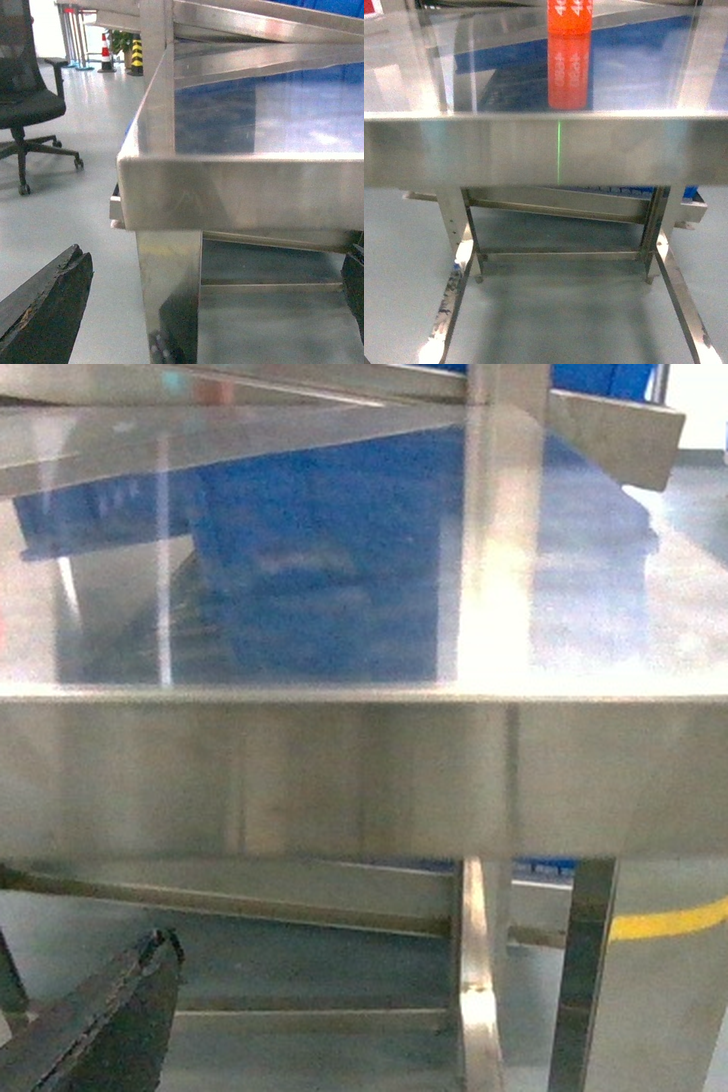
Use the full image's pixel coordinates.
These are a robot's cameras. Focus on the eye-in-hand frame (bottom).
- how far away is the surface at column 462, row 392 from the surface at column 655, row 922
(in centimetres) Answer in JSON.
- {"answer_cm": 61.0}
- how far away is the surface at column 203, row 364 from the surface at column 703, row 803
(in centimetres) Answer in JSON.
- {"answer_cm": 64.4}
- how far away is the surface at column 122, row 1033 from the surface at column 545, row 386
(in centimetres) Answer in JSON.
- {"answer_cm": 66.1}
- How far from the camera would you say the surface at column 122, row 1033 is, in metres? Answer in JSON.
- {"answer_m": 0.083}
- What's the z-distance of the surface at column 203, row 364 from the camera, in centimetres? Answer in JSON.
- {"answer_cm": 68.2}
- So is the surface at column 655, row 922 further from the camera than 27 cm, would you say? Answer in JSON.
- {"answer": false}
